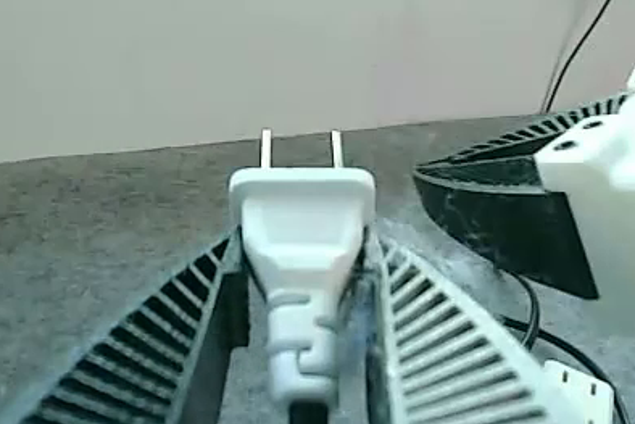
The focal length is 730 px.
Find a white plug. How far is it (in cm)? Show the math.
Pixel: (302, 216)
Endpoints: (297, 399), (302, 167)
Span in pixels = √((302 - 297)² + (399 - 167)²) = 232 px
Actual span ≈ 4.0 cm
Distance = focal length × actual span / span in pixels = 730 × 4.0 / 232 = 12.6 cm
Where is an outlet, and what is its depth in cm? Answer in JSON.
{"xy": [592, 397], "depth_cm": 30.1}
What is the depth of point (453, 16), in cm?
55.8
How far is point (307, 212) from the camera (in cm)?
12.8
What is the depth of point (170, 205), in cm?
43.2
